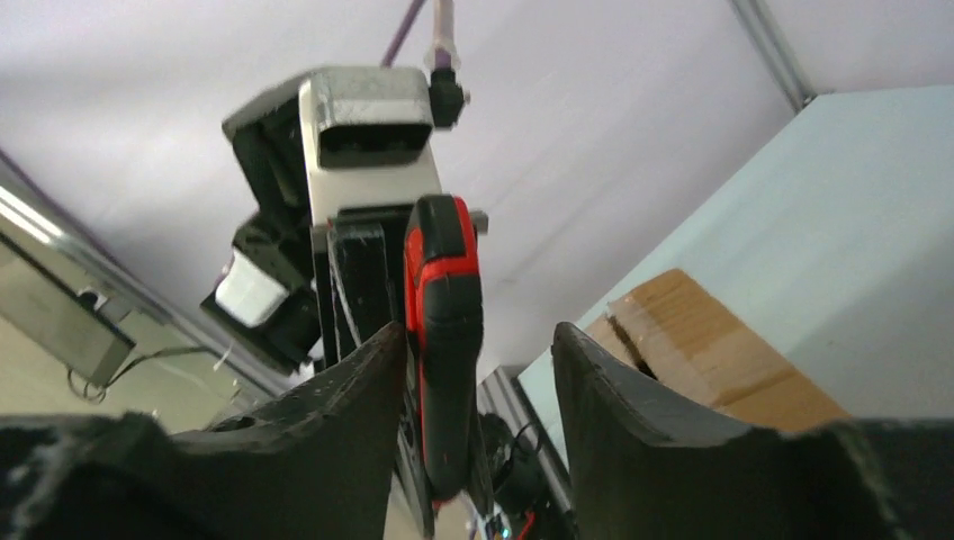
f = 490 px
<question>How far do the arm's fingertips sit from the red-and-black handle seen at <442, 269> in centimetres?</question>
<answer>3.0 cm</answer>
